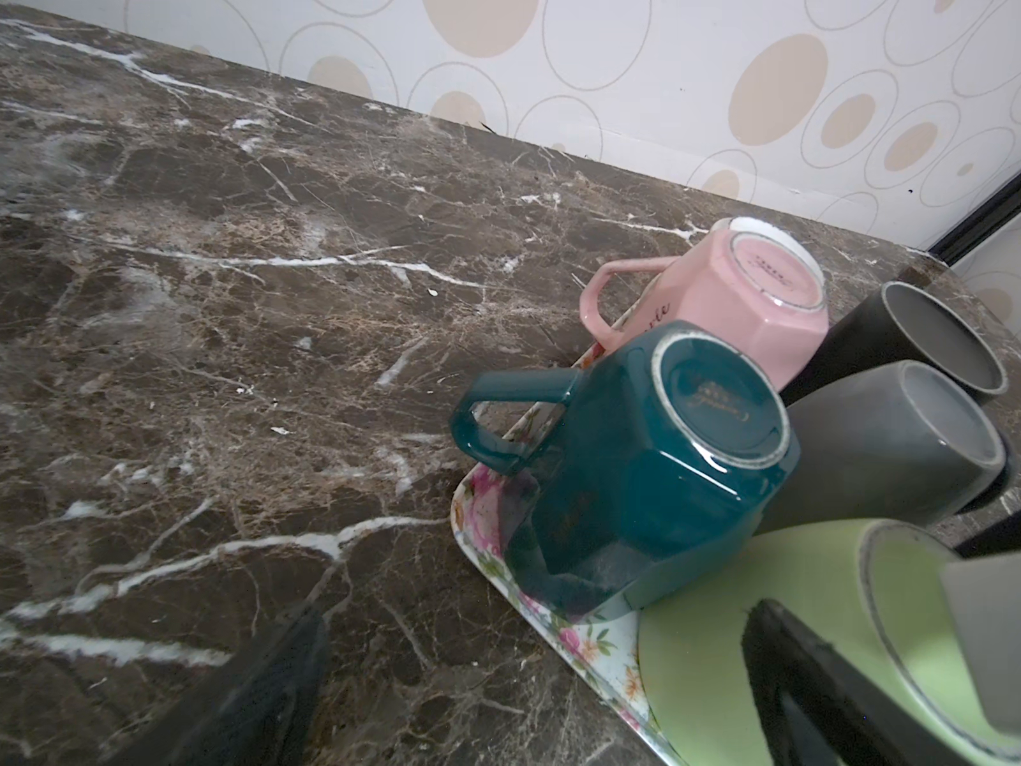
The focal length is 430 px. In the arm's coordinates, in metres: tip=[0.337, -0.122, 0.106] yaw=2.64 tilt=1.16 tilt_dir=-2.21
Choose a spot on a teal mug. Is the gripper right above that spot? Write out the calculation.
Teal mug: pixel (633, 501)
Spot straight below the gripper: (448, 684)
Offset right in the picture: about 0.035 m
Offset up in the picture: about 0.035 m
Picture right, in the arm's axes = (cos(yaw), sin(yaw)) = (cos(2.64), sin(2.64)) = (-0.877, 0.481)
Picture up, in the arm's axes = (-sin(yaw), cos(yaw)) = (-0.481, -0.877)
Move = offset right * picture right + offset up * picture up = 0.035 * (-0.877, 0.481) + 0.035 * (-0.481, -0.877) = (-0.048, -0.014) m
Goal = tip + move = (0.337, -0.122) + (-0.048, -0.014) = (0.289, -0.136) m
Distance to move = sqrt((-0.048)^2 + (-0.014)^2) = 0.050 m
Lined up (within 0.02 m)? 0.050 >= 0.02, so no
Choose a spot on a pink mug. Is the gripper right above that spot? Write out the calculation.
Pink mug: pixel (744, 285)
Spot straight below the gripper: (448, 684)
Offset right in the picture: about 0.085 m
Offset up in the picture: about 0.118 m
Picture right, in the arm's axes = (cos(yaw), sin(yaw)) = (cos(2.64), sin(2.64)) = (-0.877, 0.481)
Picture up, in the arm's axes = (-sin(yaw), cos(yaw)) = (-0.481, -0.877)
Move = offset right * picture right + offset up * picture up = 0.085 * (-0.877, 0.481) + 0.118 * (-0.481, -0.877) = (-0.131, -0.063) m
Goal = tip + move = (0.337, -0.122) + (-0.131, -0.063) = (0.206, -0.185) m
Distance to move = sqrt((-0.131)^2 + (-0.063)^2) = 0.145 m
Lined up (within 0.02 m)? 0.145 >= 0.02, so no
